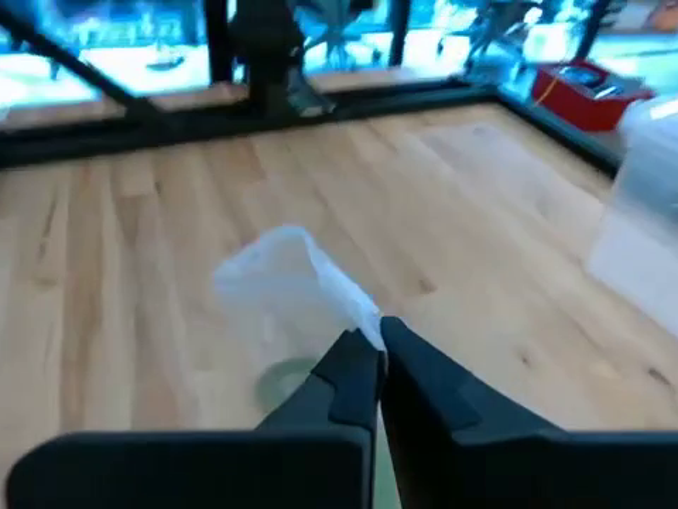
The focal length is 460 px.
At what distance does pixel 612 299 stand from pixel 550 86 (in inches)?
97.80

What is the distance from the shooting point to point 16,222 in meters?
0.454

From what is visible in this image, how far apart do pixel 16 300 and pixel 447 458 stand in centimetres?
42.6

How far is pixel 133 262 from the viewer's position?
1.371ft

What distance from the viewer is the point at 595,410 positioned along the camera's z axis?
32.5 cm

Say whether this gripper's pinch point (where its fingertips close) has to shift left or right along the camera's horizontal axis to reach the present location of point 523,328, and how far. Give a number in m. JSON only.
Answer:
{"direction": "right", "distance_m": 0.143}

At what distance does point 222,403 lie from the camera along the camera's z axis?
1.033 ft

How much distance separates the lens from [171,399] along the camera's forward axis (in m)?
0.316

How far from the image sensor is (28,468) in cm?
3.6

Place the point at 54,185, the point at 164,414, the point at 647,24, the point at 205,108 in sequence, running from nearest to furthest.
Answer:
the point at 164,414 → the point at 54,185 → the point at 205,108 → the point at 647,24

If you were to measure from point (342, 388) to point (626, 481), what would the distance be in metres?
0.040

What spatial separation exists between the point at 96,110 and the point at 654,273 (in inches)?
27.40

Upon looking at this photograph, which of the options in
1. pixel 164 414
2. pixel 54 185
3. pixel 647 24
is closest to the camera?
pixel 164 414

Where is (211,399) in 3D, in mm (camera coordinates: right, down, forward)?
(-89, 101, 317)

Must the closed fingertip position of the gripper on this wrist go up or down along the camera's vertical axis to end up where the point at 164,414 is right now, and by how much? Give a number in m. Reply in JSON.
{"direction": "down", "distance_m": 0.089}

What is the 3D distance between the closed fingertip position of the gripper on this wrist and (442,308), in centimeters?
29.6

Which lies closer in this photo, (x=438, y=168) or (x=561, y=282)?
(x=561, y=282)

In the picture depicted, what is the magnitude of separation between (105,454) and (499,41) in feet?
12.524

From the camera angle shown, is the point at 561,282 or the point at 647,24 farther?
the point at 647,24

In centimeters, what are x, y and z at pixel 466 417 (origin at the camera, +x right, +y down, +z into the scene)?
(1.7, 2.2, 6.1)

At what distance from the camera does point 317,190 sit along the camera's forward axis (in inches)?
20.55

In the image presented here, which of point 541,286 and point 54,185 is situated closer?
point 541,286

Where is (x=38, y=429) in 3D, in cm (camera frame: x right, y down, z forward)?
(-19.6, 11.4, 29.4)

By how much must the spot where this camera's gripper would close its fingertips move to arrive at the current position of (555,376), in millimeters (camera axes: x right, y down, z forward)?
(154, 74, 236)

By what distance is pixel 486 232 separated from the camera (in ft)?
1.571

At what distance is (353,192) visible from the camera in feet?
1.716

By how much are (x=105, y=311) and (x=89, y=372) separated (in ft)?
0.196
